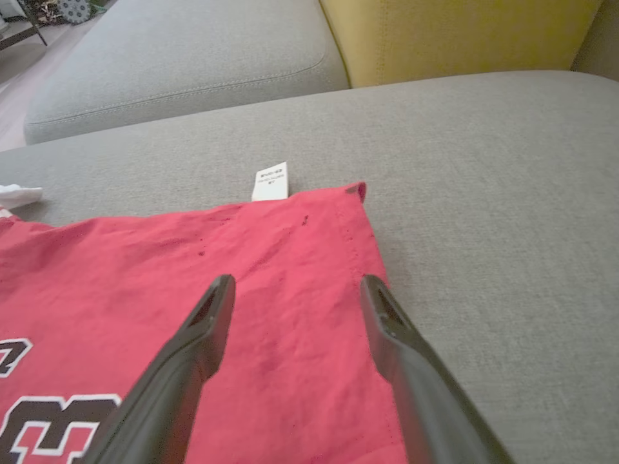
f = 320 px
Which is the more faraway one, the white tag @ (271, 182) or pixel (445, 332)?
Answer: The white tag @ (271, 182).
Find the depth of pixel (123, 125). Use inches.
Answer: Close to 19.8 inches.
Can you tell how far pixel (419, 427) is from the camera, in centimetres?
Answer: Close to 6.2 centimetres.
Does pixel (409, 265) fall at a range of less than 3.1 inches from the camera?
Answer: Nope.
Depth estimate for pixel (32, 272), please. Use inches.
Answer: 8.3 inches, roughly.
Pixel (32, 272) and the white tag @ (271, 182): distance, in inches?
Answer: Roughly 7.2 inches in a straight line.
